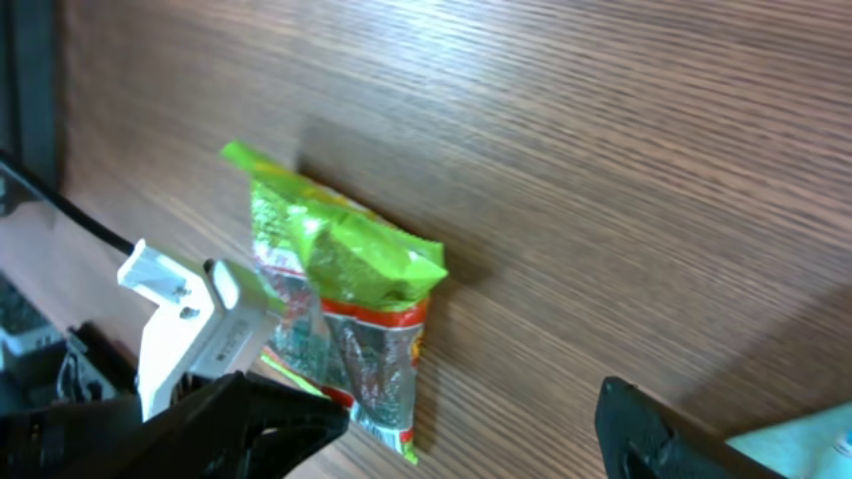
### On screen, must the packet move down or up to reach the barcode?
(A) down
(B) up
A

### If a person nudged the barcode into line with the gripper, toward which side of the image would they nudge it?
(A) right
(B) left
A

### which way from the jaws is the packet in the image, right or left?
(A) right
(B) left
B

